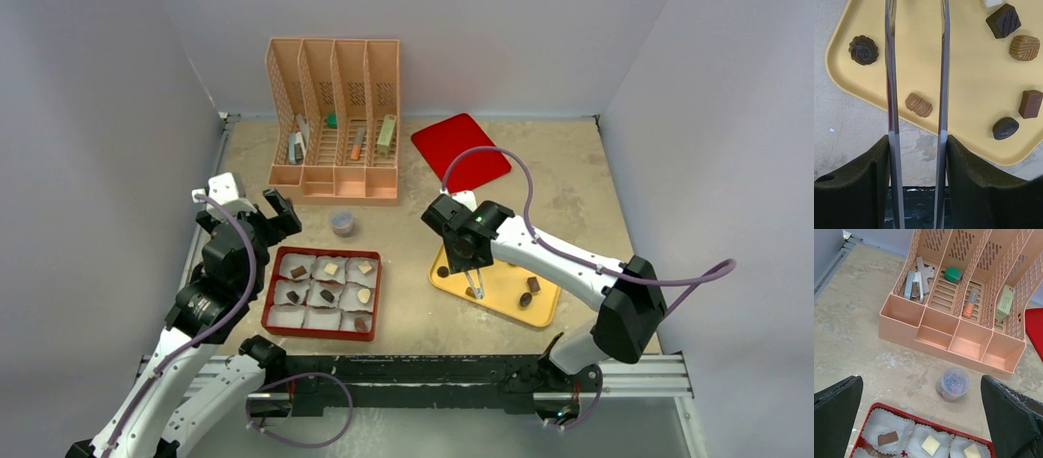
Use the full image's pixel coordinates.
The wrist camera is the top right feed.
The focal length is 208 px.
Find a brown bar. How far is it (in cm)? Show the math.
Location: (1030, 103)
Edges: (1027, 118), (1034, 89)
Apparent size = √((1034 - 1027)² + (118 - 89)²) = 30 px
Actual size ≈ 3.8 cm
Depth = focal length · actual size / apparent size = 208 · 3.8 / 30 = 26.3 cm
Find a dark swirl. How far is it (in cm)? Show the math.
Location: (864, 50)
Edges: (849, 43), (877, 57)
Apparent size = √((877 - 849)² + (57 - 43)²) = 31 px
Actual size ≈ 3.1 cm
Depth = focal length · actual size / apparent size = 208 · 3.1 / 31 = 20.8 cm
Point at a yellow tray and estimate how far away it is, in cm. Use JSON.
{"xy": [963, 95], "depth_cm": 26.1}
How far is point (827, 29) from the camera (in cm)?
20.3
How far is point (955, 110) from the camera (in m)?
0.269
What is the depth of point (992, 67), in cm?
24.8
